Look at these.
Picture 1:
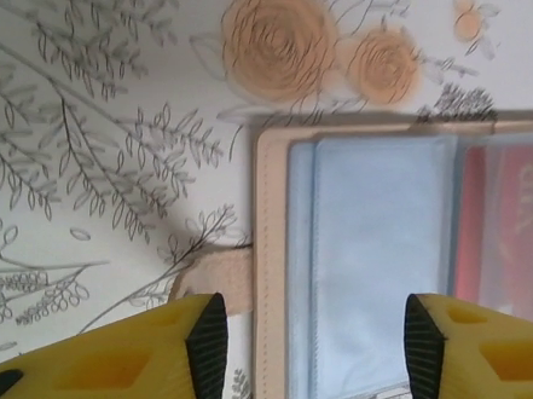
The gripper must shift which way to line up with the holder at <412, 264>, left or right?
right
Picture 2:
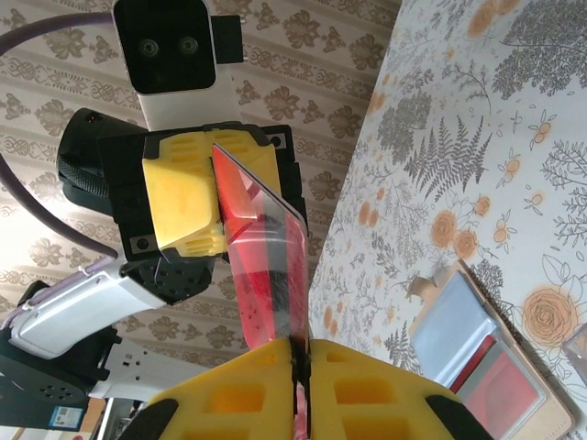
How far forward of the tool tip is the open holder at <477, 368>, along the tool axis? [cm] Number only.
13.5
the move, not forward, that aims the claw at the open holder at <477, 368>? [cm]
right: 14.4, down: 15.5
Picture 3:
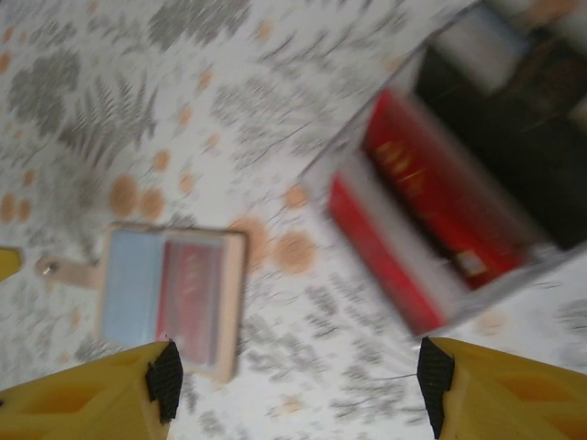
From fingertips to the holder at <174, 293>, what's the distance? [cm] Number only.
20.6
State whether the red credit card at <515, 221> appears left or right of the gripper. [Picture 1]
right
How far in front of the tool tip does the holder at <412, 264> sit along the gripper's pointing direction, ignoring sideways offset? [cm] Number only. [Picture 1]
7.3
